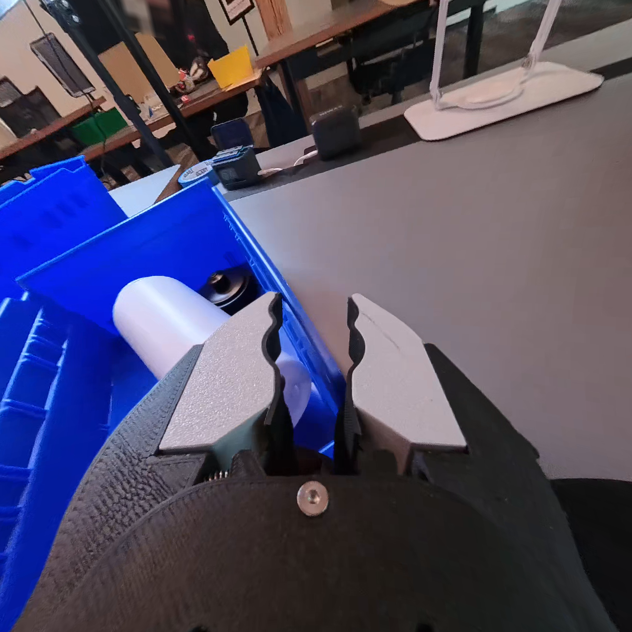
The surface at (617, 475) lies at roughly 13.2 cm from the camera.
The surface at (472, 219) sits 26.9 cm from the camera.
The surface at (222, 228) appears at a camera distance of 29.3 cm.
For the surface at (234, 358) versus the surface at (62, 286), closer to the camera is the surface at (234, 358).
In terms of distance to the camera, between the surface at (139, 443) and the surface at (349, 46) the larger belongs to the surface at (349, 46).
